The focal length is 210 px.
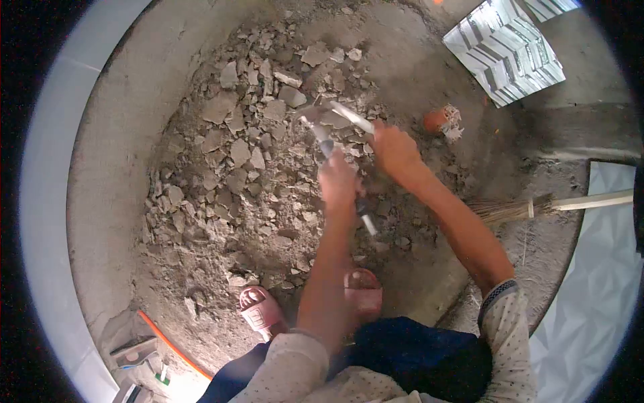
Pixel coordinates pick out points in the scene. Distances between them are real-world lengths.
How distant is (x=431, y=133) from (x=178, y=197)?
0.66 metres

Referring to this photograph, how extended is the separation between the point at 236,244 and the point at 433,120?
58.6 centimetres

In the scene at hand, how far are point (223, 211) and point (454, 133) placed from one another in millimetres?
563

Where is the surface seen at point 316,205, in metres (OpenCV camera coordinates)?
(-0.043, 0.003, 0.470)

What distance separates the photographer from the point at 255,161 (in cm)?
43.8

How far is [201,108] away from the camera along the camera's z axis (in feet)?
1.31

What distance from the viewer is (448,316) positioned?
29.1cm

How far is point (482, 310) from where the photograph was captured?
0.660 ft

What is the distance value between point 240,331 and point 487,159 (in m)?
0.93

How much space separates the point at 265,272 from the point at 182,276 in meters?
0.29

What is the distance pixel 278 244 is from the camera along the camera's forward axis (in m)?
0.48

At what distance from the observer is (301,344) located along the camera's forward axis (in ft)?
0.82

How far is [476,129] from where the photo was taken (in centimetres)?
48.9

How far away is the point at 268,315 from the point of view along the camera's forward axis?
459 millimetres

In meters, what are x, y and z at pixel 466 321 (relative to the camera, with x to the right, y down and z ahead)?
(0.249, 0.222, 0.288)

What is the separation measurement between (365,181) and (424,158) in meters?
0.17

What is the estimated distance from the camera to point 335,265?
32.0 centimetres

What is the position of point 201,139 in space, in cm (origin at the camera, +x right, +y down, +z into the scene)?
(-33.1, -16.0, 41.6)
